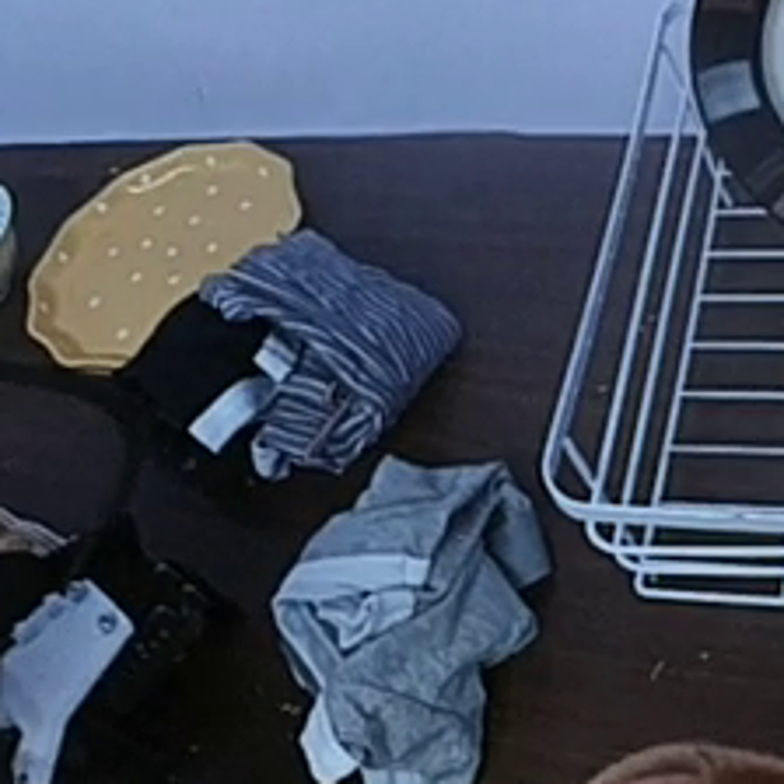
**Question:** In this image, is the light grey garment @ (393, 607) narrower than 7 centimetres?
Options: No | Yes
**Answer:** No

